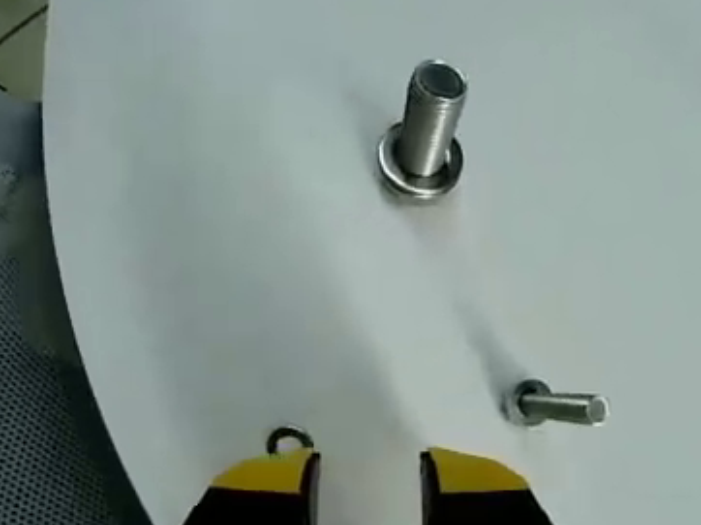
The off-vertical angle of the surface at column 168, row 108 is 90 degrees.
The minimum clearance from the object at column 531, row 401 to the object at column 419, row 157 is 83 mm.
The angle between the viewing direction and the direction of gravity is 16 degrees.
